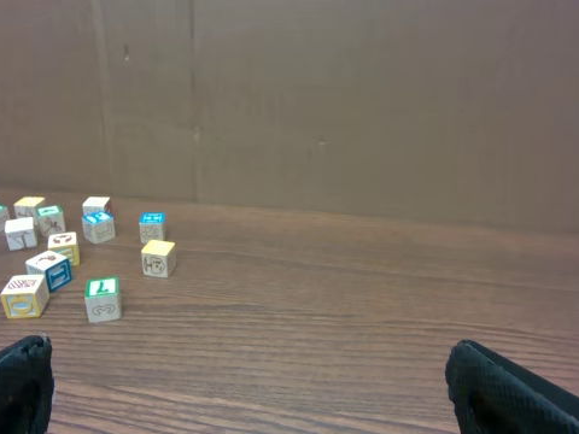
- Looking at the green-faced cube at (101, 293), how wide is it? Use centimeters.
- 3.1cm
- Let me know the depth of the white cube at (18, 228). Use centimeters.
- 47.8cm
